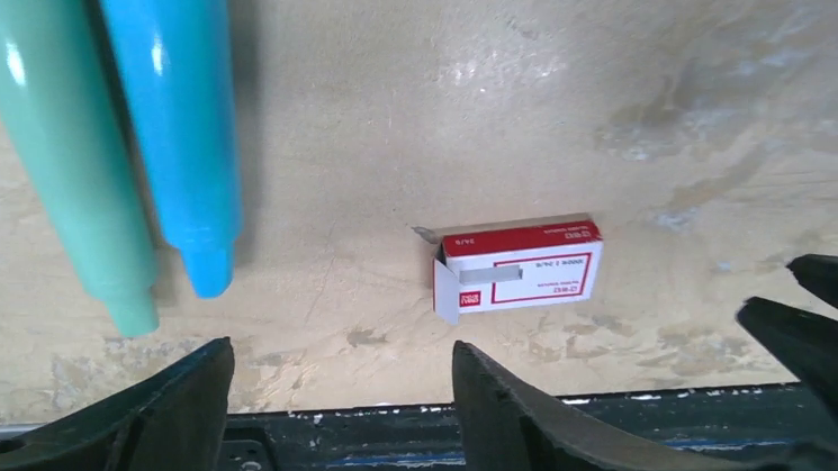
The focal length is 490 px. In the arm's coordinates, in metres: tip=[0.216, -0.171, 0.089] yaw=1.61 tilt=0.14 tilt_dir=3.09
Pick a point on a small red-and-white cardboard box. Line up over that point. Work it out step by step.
Small red-and-white cardboard box: pixel (517, 265)
Where the gripper would land: (346, 207)
Offset right in the image: about 0.075 m
Offset up in the image: about -0.021 m
Image right, in the arm's axes = (cos(yaw), sin(yaw)) = (cos(1.61), sin(1.61)) = (-0.039, 0.999)
Image up, in the arm's axes = (-sin(yaw), cos(yaw)) = (-0.999, -0.039)
Move = offset right * image right + offset up * image up = 0.075 * (-0.039, 0.999) + (-0.021) * (-0.999, -0.039) = (0.018, 0.076) m
Target = tip + move = (0.216, -0.171) + (0.018, 0.076) = (0.234, -0.095) m
Length of the move = sqrt(0.018^2 + 0.076^2) = 0.078 m
Lined up to begin with (within 0.02 m)? 0.078 >= 0.02, so no
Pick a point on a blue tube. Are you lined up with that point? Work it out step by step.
Blue tube: pixel (167, 28)
Where the gripper would land: (346, 207)
Offset right in the image: about -0.047 m
Offset up in the image: about 0.080 m
Image right, in the arm's axes = (cos(yaw), sin(yaw)) = (cos(1.61), sin(1.61)) = (-0.039, 0.999)
Image up, in the arm's axes = (-sin(yaw), cos(yaw)) = (-0.999, -0.039)
Move = offset right * image right + offset up * image up = -0.047 * (-0.039, 0.999) + 0.080 * (-0.999, -0.039) = (-0.078, -0.050) m
Target = tip + move = (0.216, -0.171) + (-0.078, -0.050) = (0.138, -0.221) m
Length of the move = sqrt((-0.078)^2 + (-0.050)^2) = 0.093 m
Lined up (within 0.02 m)? 0.093 >= 0.02, so no
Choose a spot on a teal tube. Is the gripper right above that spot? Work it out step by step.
Teal tube: pixel (25, 34)
Where the gripper would land: (346, 207)
Offset right in the image: about -0.085 m
Offset up in the image: about 0.078 m
Image right, in the arm's axes = (cos(yaw), sin(yaw)) = (cos(1.61), sin(1.61)) = (-0.039, 0.999)
Image up, in the arm's axes = (-sin(yaw), cos(yaw)) = (-0.999, -0.039)
Move = offset right * image right + offset up * image up = -0.085 * (-0.039, 0.999) + 0.078 * (-0.999, -0.039) = (-0.075, -0.088) m
Target = tip + move = (0.216, -0.171) + (-0.075, -0.088) = (0.141, -0.259) m
Length of the move = sqrt((-0.075)^2 + (-0.088)^2) = 0.116 m
Lined up (within 0.02 m)? 0.116 >= 0.02, so no
